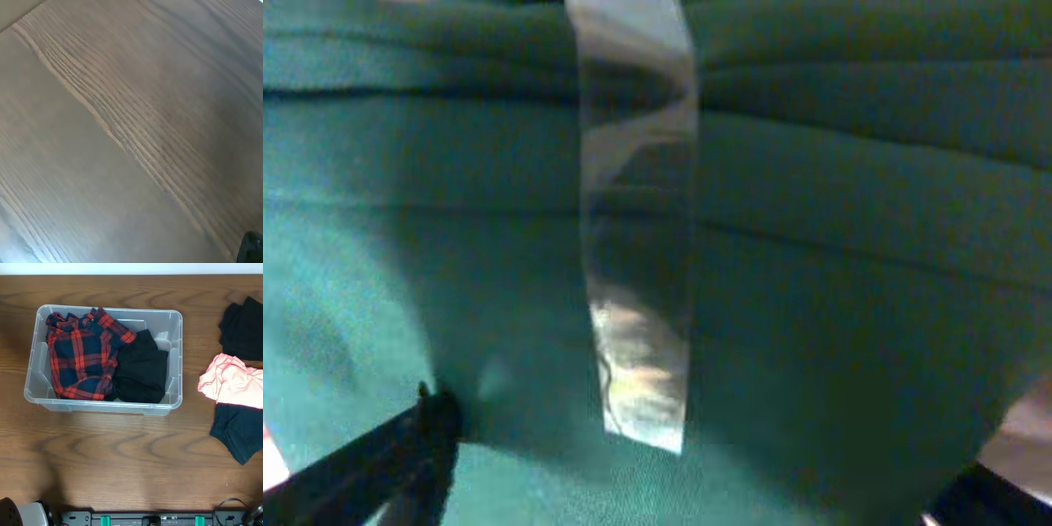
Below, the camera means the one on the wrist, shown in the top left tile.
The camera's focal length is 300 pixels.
[request] what depth is the point at (73, 1) at
Reply in plain English.
[reply] From the viewpoint of this photo, the point at (73, 1) is 52.3 cm away.
[request] Say the depth of the point at (150, 60). Reply in plain English.
[reply] The estimated depth of the point at (150, 60) from the camera is 50.1 cm.
[request] What is the distance between the camera and the point at (153, 101)? Reply in plain English.
[reply] Along the camera's viewing axis, the point at (153, 101) is 47.9 cm out.
